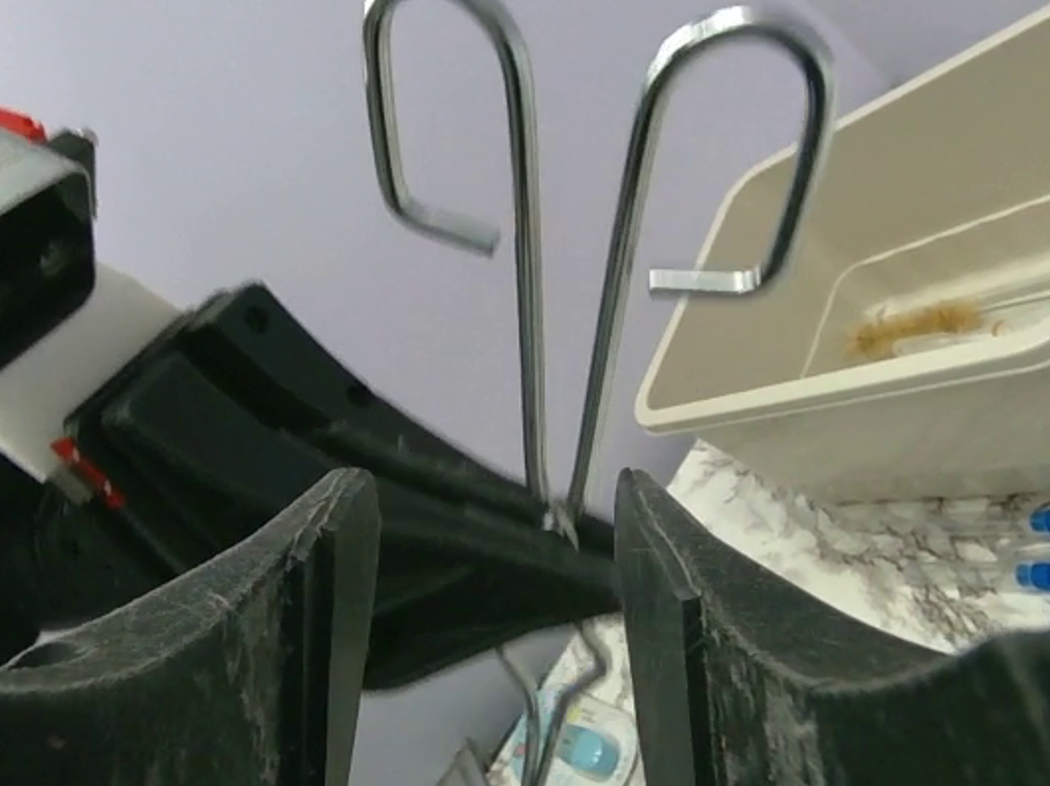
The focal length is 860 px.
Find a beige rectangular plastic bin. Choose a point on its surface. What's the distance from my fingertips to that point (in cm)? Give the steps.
Where the fingertips would meet: at (493, 488), depth ≈ 14.9 cm
Beige rectangular plastic bin: at (1047, 175), depth ≈ 47.8 cm
Ahead = object depth - fingertip depth = 47.8 - 14.9 = 32.9 cm
Right of the fingertips ≈ 29.9 cm
Down from the fingertips ≈ -13.3 cm
Total distance = √(ahead² + right² + down²) = √(32.9² + 29.9² + (-13.3)²) = 46.4 cm
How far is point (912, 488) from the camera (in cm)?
47.9
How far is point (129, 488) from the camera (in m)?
0.193
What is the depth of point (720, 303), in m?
0.580
